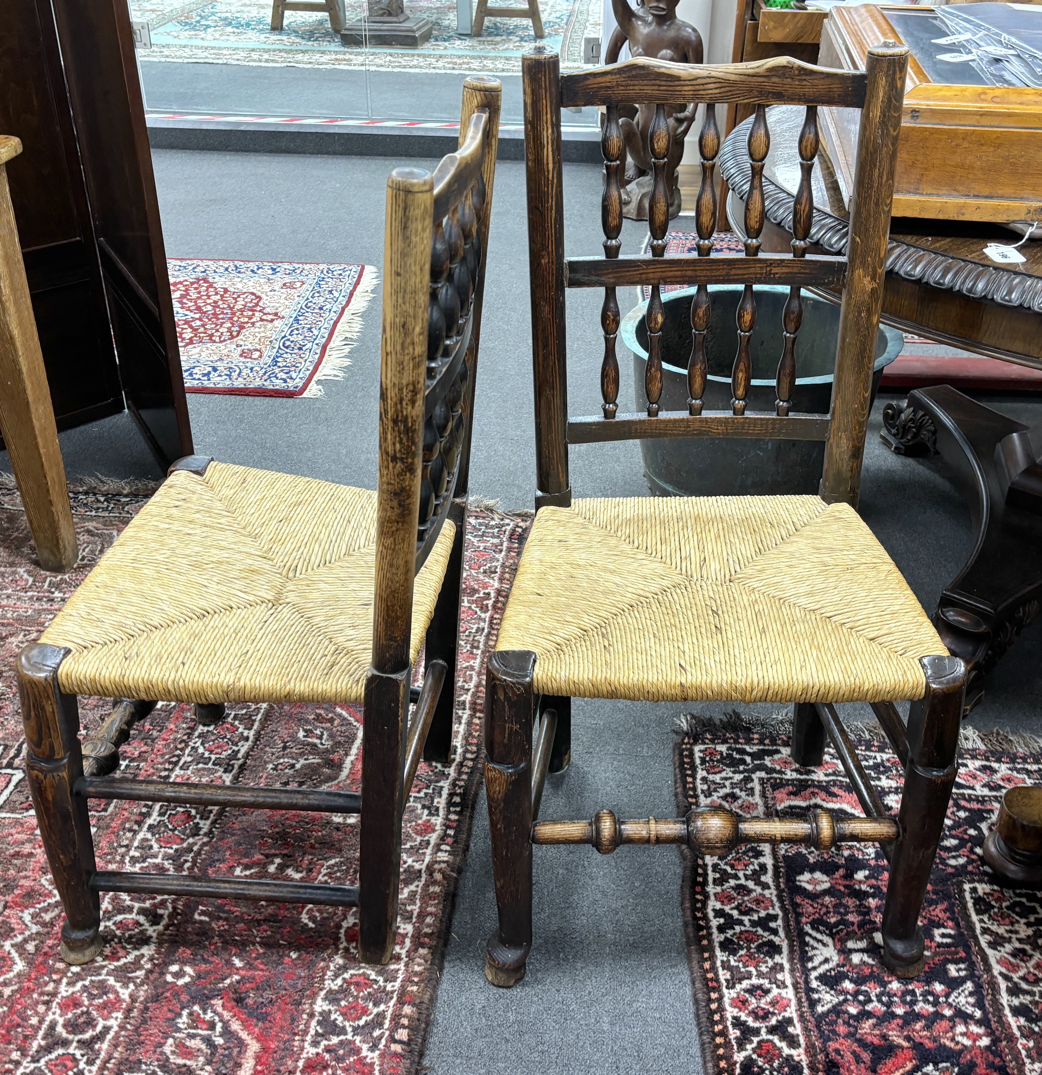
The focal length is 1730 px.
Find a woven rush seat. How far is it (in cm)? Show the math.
Location: (716, 602)
Edge pixels: (512, 589), (931, 625)
Size in the image = √((931 − 512)² + (625 − 589)²) = 421 px
True size ≈ 48.6 cm
Depth = focal length × true size ÷ size in the image = 1730 × 48.6 ÷ 421 = 199.7 cm
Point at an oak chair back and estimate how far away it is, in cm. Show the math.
Location: (429, 357)
Edge pixels: (390, 671), (467, 82)
Size in the image = √((467 − 390)² + (671 − 82)²) = 594 px
True size ≈ 61.0 cm
Depth = focal length × true size ÷ size in the image = 1730 × 61.0 ÷ 594 = 177.7 cm
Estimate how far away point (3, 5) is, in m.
3.01
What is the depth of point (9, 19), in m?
3.02
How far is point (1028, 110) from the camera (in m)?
2.13
